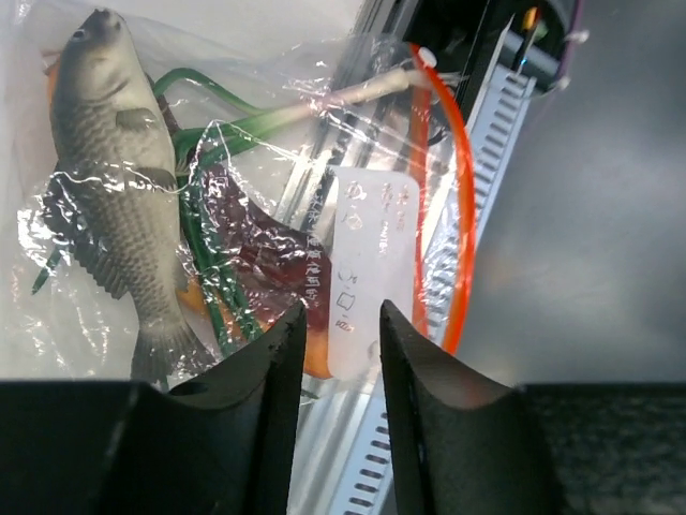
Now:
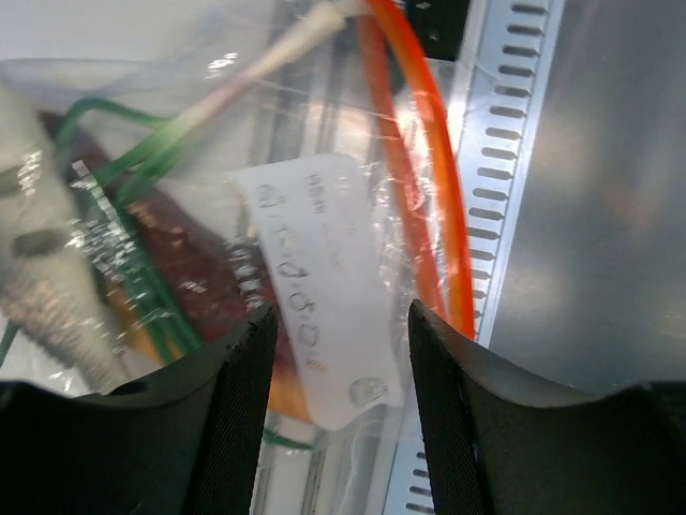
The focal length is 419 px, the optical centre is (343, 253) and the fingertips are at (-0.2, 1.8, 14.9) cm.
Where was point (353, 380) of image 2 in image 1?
[374, 339]
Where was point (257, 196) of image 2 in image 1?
[346, 189]
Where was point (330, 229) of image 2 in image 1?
[387, 225]
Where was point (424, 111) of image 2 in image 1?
[460, 165]
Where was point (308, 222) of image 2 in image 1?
[373, 216]
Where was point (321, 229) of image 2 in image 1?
[381, 224]
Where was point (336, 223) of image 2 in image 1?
[392, 222]
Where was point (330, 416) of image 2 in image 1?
[346, 368]
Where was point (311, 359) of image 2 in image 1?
[342, 321]
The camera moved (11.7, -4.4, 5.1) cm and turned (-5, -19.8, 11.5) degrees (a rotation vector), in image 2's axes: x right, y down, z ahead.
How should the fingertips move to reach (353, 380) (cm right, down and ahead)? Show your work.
Same point in image 1: (374, 339)
Lens distortion: small
With the camera's turn undone = (374, 339) rotated by (5, 19.8, -11.5) degrees = (542, 284)
Parallax in x = 542 - 353 = 189 px
Pixels from centre = 542 - 343 = 199 px
Depth = (focal length · move right - pixels from centre · move ahead) / parallax = (419 · 11.7 - 199 · 5.1) / 189 = (4902.3 - 1014.9) / 189 = 3887.4 / 189 = 20.6 cm
Right of the camera = (x - centre x) · depth / focal length = (353 - 343) · 20.6 / 419 = 0.5 cm
Down from the camera = (y - centre y) · depth / focal length = (380 - 253) · 20.6 / 419 = 6.2 cm
Offset = (right, down, depth) - fingertips = (0.5, 6.2, 20.6) - (-0.2, 1.8, 14.9) = (0.7, 4.4, 5.7) cm
Between the fingers? no
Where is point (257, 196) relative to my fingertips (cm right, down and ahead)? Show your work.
Same point in image 1: (346, 189)
Lens distortion: small
With the camera's turn undone = (346, 189) rotated by (5, 19.8, -11.5) degrees = (479, 131)
Parallax in x = 479 - 257 = 222 px
Pixels from centre = 479 - 343 = 136 px
Depth = (focal length · move right - pixels from centre · move ahead) / parallax = (419 · 11.7 - 136 · 5.1) / 222 = (4902.3 - 693.6) / 222 = 4208.7 / 222 = 19.0 cm
Right of the camera = (x - centre x) · depth / focal length = (257 - 343) · 19.0 / 419 = -3.9 cm
Down from the camera = (y - centre y) · depth / focal length = (196 - 253) · 19.0 / 419 = -2.6 cm
Offset = (right, down, depth) - fingertips = (-3.9, -2.6, 19.0) - (-0.2, 1.8, 14.9) = (-3.7, -4.4, 4.1) cm
Between the fingers? no
